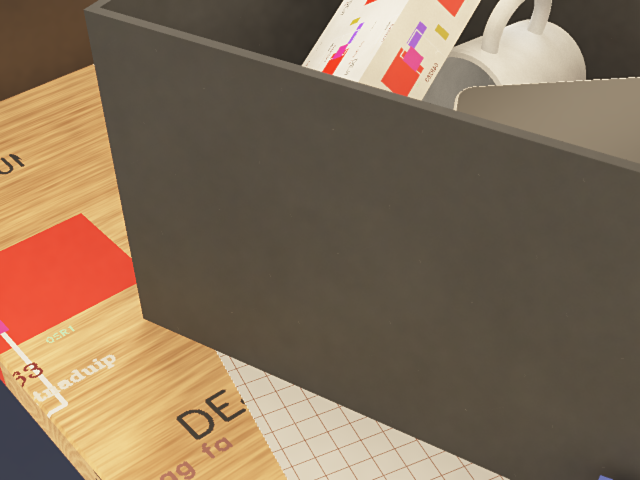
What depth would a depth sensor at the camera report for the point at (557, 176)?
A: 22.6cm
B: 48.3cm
B

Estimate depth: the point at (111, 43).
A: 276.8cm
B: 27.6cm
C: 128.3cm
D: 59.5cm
D

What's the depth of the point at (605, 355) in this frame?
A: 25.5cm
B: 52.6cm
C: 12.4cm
B

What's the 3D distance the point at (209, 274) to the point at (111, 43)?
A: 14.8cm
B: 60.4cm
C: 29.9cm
A

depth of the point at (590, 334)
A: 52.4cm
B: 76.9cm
A

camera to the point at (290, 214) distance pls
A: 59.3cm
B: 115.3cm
A

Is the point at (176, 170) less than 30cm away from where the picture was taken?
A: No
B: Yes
A

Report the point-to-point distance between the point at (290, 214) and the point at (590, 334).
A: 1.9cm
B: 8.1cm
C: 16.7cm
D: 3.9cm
C

